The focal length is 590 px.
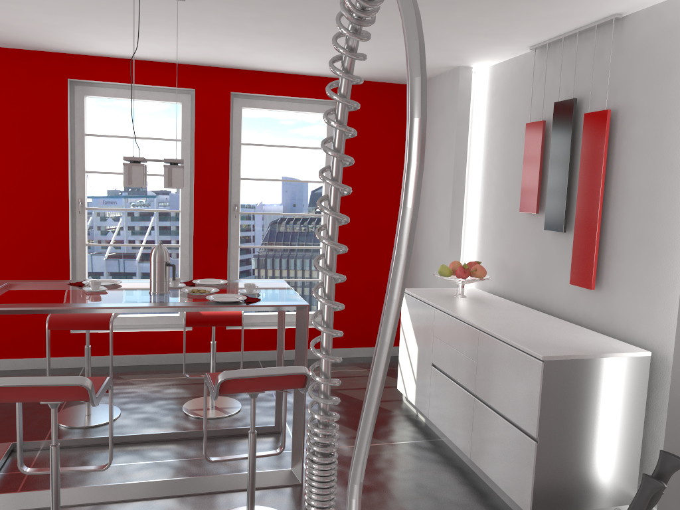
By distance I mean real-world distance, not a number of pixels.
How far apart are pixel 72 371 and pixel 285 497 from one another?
106 inches

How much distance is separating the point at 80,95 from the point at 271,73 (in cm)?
160

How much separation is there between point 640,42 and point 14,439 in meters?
4.24

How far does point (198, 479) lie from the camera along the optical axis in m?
3.13

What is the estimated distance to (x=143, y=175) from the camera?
304 cm

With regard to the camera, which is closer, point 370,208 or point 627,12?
point 627,12

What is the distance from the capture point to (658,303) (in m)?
2.94

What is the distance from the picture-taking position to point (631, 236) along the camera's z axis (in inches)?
123

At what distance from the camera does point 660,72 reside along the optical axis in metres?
2.94

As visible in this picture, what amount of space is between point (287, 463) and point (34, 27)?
330cm

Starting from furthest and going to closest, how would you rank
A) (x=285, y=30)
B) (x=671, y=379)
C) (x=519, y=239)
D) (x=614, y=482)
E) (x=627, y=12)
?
(x=519, y=239), (x=285, y=30), (x=627, y=12), (x=614, y=482), (x=671, y=379)

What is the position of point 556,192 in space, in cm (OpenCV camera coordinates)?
(134, -39, 364)

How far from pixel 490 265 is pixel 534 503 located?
6.77 feet

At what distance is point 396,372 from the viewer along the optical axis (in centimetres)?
525

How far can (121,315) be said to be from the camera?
5.20 m

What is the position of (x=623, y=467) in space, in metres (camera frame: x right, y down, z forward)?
(1.41, 1.05, 2.92)

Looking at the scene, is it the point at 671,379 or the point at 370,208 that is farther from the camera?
the point at 370,208

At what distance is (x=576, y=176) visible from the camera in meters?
3.56

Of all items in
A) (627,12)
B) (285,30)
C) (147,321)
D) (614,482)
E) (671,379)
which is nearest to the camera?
(671,379)

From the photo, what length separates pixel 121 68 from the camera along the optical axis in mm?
4852

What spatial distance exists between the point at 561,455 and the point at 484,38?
8.31 feet

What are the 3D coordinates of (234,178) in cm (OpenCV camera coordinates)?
(-95, -69, 530)

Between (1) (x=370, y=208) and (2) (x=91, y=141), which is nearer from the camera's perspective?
(2) (x=91, y=141)
